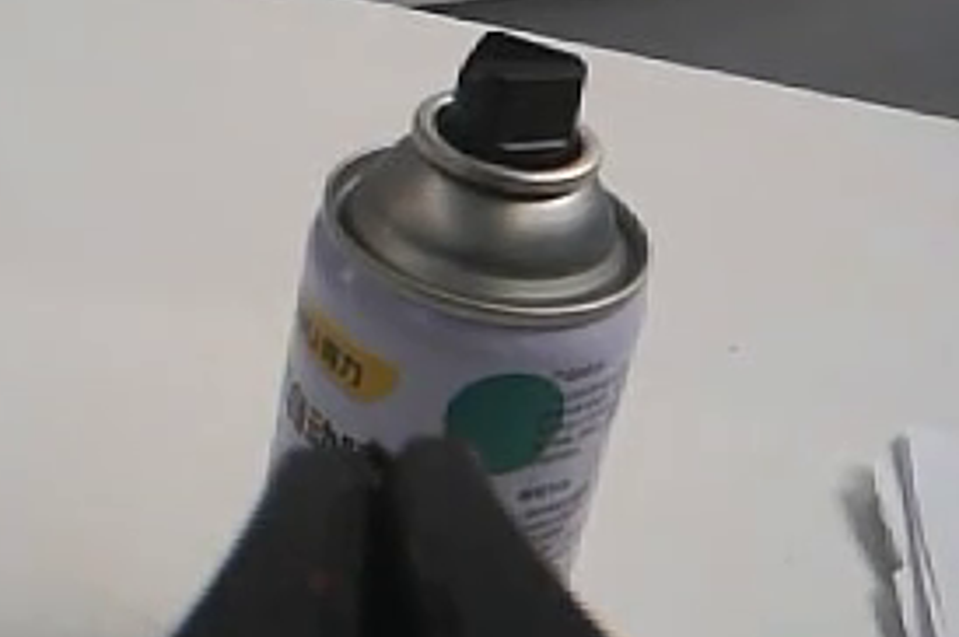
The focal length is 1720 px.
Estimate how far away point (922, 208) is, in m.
0.62
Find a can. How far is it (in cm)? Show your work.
Pixel: (470, 309)
Edges: (308, 238), (634, 331)
Apparent size = sqrt((634 - 308)**2 + (331 - 238)**2) = 339 px
Physical size ~ 5.7 cm
Distance from the camera = focal length * physical size / apparent size = 1720 * 5.7 / 339 = 28.9 cm
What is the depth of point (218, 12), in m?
0.68
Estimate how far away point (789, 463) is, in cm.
47.0
